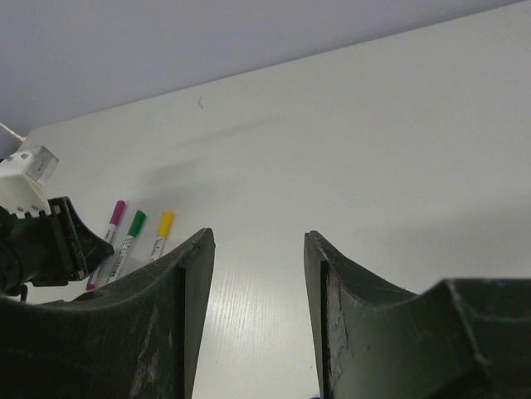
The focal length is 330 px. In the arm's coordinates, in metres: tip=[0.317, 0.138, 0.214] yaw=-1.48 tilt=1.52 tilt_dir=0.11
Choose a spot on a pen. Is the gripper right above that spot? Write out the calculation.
Pen: at (138, 219)
Spot straight below the gripper: (343, 337)
Offset right in the picture ~ -0.271 m
Offset up in the picture ~ 0.177 m
Picture right, in the arm's axes = (cos(yaw), sin(yaw)) = (cos(-1.48), sin(-1.48)) = (0.091, -0.996)
Picture up, in the arm's axes = (-sin(yaw), cos(yaw)) = (0.996, 0.091)
Move = offset right * picture right + offset up * picture up = -0.271 * (0.091, -0.996) + 0.177 * (0.996, 0.091) = (0.152, 0.286) m
New position = tip + move = (0.317, 0.138) + (0.152, 0.286) = (0.469, 0.424) m
Distance to move = sqrt(0.152**2 + 0.286**2) = 0.324 m
Lined up (within 0.02 m)? 0.324 >= 0.02, so no
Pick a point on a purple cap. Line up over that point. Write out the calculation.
Purple cap: at (120, 205)
Spot straight below the gripper: (343, 337)
Offset right in the picture ~ -0.315 m
Offset up in the picture ~ 0.211 m
Picture right, in the arm's axes = (cos(yaw), sin(yaw)) = (cos(-1.48), sin(-1.48)) = (0.091, -0.996)
Picture up, in the arm's axes = (-sin(yaw), cos(yaw)) = (0.996, 0.091)
Move = offset right * picture right + offset up * picture up = -0.315 * (0.091, -0.996) + 0.211 * (0.996, 0.091) = (0.181, 0.333) m
New position = tip + move = (0.317, 0.138) + (0.181, 0.333) = (0.498, 0.471) m
Distance to move = sqrt(0.181**2 + 0.333**2) = 0.379 m
Lined up before the move (within 0.02 m)? 0.379 >= 0.02, so no
